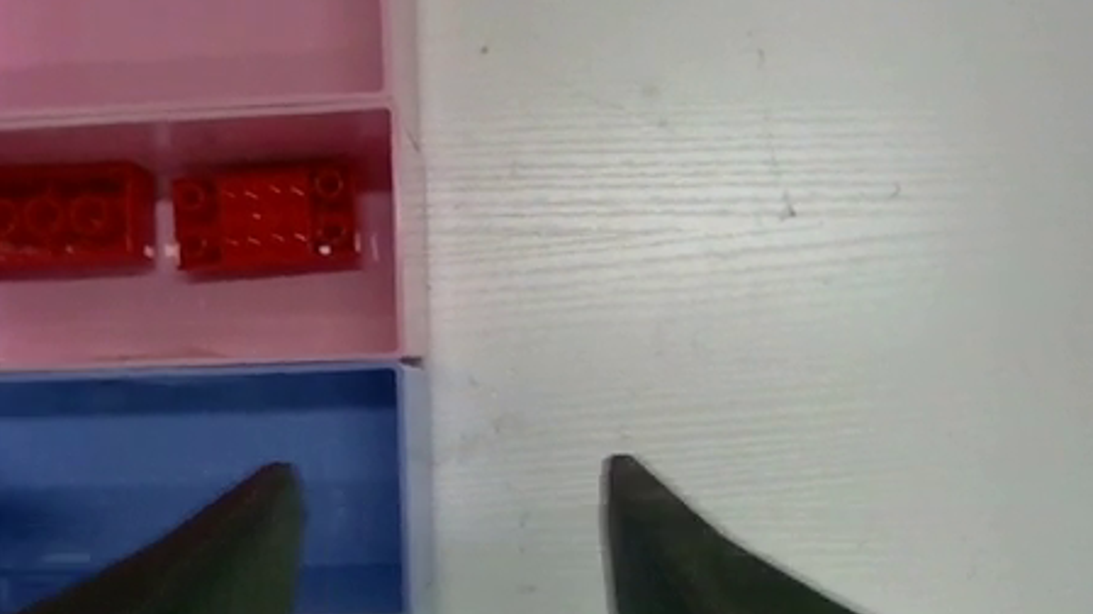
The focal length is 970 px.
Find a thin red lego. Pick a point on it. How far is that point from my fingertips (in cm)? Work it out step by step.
Where the fingertips would meet: pixel (450, 480), depth ≈ 14.9 cm
Thin red lego: pixel (27, 220), depth ≈ 32.7 cm
Ahead = object depth - fingertip depth = 32.7 - 14.9 = 17.8 cm
Right of the fingertips ≈ -15.1 cm
Down from the fingertips ≈ -6.5 cm
Straight-line distance = sqrt(ahead^2 + right^2 + down^2) = sqrt(17.8^2 + (-15.1)^2 + (-6.5)^2) = 24.2 cm
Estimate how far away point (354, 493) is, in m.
0.341
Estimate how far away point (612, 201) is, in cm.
34.3
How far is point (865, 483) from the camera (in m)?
0.338
